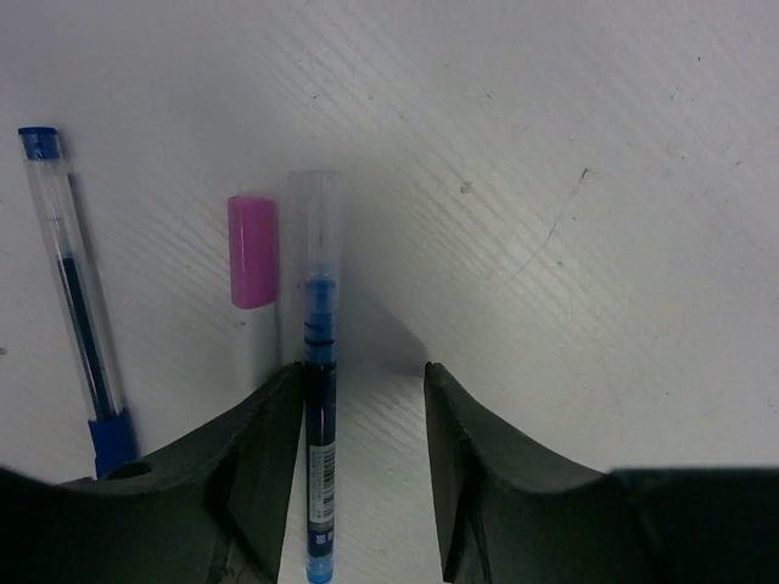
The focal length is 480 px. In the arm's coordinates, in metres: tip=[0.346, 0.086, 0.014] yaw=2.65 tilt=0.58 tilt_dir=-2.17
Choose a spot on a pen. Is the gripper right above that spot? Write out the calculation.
Pen: at (79, 295)
Where the gripper would land: (370, 368)
Offset right in the picture ≈ -0.084 m
Offset up in the picture ≈ 0.027 m
Picture right, in the arm's axes = (cos(yaw), sin(yaw)) = (cos(2.65), sin(2.65)) = (-0.882, 0.472)
Picture up, in the arm's axes = (-sin(yaw), cos(yaw)) = (-0.472, -0.882)
Move = offset right × picture right + offset up × picture up = -0.084 × (-0.882, 0.472) + 0.027 × (-0.472, -0.882) = (0.061, -0.063) m
Target = tip + move = (0.346, 0.086) + (0.061, -0.063) = (0.407, 0.023) m
Length of the move = √(0.061² + (-0.063)²) = 0.088 m
Lined up (within 0.02 m)? 0.088 ≥ 0.02, so no
